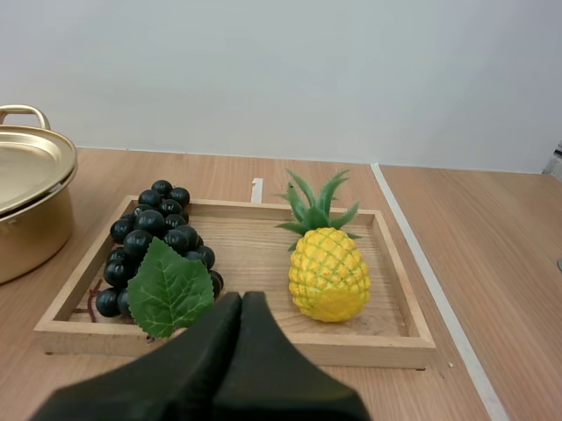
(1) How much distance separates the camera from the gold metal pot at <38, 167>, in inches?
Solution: 11.3
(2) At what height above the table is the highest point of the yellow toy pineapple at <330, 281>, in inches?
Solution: 2.6
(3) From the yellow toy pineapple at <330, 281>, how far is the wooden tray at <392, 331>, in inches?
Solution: 2.8
